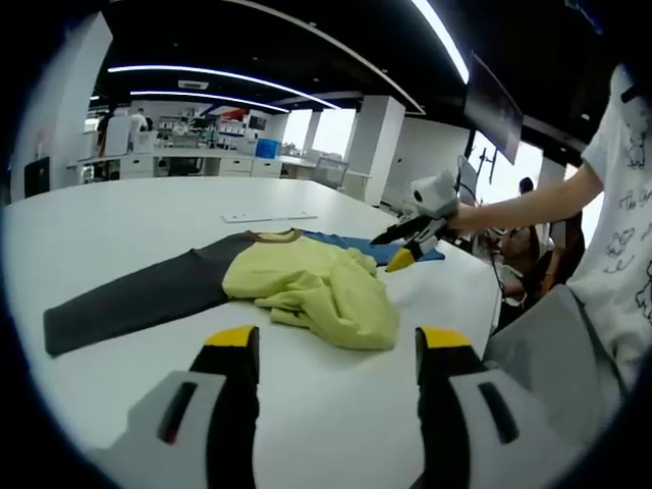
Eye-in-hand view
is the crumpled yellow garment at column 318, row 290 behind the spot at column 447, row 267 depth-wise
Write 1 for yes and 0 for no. 0
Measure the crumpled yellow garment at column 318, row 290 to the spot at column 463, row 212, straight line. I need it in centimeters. 28.9
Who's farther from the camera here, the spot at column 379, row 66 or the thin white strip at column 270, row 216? spot at column 379, row 66
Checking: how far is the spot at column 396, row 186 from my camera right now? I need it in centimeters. 526.2
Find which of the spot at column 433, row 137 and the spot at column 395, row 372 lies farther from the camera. spot at column 433, row 137
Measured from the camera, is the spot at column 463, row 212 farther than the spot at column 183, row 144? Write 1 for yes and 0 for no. 0
